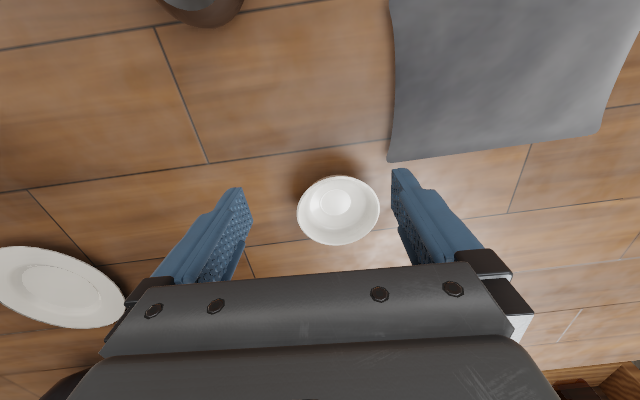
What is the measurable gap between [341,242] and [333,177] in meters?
0.086

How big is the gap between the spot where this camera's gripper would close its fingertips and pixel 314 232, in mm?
124

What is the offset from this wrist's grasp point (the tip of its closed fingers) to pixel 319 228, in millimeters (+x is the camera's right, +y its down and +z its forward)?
(1, 36, 125)

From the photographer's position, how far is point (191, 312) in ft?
0.202

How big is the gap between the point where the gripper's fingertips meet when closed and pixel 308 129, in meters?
0.106

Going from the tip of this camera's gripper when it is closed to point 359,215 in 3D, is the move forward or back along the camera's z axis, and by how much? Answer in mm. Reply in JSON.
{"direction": "forward", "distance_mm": 122}

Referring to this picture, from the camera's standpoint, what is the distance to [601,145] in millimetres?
256

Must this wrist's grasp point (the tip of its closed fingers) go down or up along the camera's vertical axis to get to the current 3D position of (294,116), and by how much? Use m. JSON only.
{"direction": "up", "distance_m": 0.079}

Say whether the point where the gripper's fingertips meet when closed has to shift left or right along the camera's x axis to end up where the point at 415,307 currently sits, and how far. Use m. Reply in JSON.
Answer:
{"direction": "right", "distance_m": 0.024}

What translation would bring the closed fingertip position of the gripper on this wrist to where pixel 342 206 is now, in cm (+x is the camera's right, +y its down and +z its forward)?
(2.8, 1.0, 12.1)

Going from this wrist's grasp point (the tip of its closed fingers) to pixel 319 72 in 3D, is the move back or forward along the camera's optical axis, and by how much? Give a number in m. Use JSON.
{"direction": "forward", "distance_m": 0.054}

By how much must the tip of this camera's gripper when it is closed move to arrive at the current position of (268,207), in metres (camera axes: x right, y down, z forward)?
(-0.060, 0.011, 0.125)

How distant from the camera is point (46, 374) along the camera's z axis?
0.454m

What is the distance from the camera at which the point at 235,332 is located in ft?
0.181

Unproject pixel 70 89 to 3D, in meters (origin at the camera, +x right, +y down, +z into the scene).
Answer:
(-0.221, -0.098, 0.206)

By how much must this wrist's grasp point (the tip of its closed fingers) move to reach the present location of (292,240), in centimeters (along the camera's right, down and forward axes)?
(-3.5, 5.6, 15.3)

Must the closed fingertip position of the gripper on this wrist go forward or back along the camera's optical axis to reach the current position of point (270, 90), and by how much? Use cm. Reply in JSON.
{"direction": "forward", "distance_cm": 6.0}

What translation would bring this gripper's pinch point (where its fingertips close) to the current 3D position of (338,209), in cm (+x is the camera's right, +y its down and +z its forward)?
(2.4, 1.3, 12.3)

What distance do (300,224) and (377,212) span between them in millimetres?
85

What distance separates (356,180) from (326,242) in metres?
0.085
